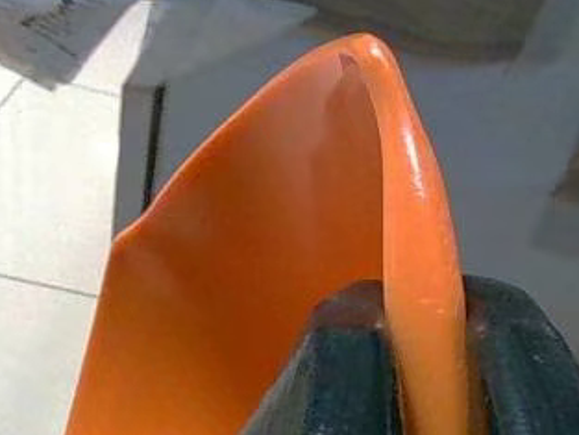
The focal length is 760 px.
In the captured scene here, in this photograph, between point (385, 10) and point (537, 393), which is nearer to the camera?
point (537, 393)

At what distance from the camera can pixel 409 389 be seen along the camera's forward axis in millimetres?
68

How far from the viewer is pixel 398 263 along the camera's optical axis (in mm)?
76

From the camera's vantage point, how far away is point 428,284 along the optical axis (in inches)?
2.88

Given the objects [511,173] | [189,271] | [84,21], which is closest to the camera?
[189,271]

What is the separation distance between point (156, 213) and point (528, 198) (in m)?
0.261

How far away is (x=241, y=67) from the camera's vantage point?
1.212ft

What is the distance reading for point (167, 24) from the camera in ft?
1.105

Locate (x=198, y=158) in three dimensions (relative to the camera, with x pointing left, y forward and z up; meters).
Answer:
(0.021, 0.183, 0.014)

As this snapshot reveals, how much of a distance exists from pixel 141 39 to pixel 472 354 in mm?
315

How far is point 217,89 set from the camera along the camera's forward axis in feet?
1.256

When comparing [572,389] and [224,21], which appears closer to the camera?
[572,389]

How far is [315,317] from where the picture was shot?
0.083m

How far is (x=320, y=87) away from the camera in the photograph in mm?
133

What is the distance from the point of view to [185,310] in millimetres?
215

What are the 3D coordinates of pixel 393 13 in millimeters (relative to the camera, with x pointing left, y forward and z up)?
(-46, 334, 91)

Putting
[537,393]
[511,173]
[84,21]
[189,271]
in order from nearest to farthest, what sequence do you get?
[537,393] < [189,271] < [84,21] < [511,173]

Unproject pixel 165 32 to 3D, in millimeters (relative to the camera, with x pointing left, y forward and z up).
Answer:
(54, 338, 81)

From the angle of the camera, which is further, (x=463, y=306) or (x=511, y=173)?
(x=511, y=173)
